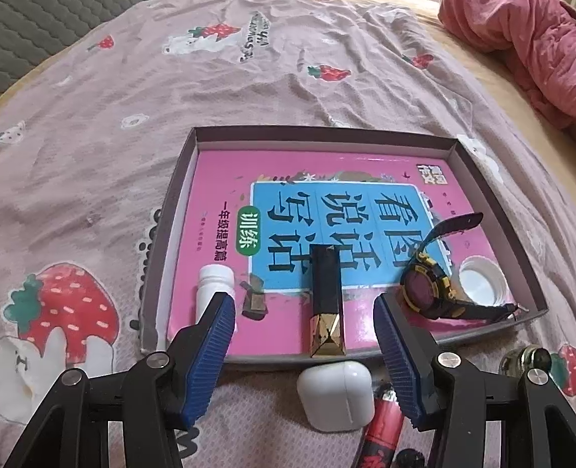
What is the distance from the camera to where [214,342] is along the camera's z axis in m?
0.098

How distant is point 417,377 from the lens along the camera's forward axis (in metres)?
0.072

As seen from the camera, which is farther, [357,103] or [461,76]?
[461,76]

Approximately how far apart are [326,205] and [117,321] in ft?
0.660

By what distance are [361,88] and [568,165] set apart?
17.59 inches

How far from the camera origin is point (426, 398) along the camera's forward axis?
0.066 metres

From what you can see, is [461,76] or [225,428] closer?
[225,428]

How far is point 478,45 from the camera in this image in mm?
703

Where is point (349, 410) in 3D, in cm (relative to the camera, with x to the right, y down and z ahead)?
(3.5, 10.7, 16.4)

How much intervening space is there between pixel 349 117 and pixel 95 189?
1.033 feet

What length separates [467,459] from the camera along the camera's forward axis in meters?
0.043

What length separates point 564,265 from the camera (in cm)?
25.8

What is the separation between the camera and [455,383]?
0.065m

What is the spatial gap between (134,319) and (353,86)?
42.1 centimetres

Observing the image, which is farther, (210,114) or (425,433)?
(210,114)

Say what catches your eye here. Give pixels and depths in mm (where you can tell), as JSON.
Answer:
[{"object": "white pill bottle", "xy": [212, 284]}, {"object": "shallow grey box tray", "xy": [485, 202], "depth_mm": 274}, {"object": "white lid", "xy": [484, 282], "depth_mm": 230}, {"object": "pink book", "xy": [221, 236], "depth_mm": 252}, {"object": "black-yellow watch", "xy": [428, 292], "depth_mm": 198}, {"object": "white earbud case", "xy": [336, 395], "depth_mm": 161}]

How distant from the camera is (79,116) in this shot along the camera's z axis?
1.100 ft

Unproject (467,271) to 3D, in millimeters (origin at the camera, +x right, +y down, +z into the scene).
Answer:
(153, 34, 234)
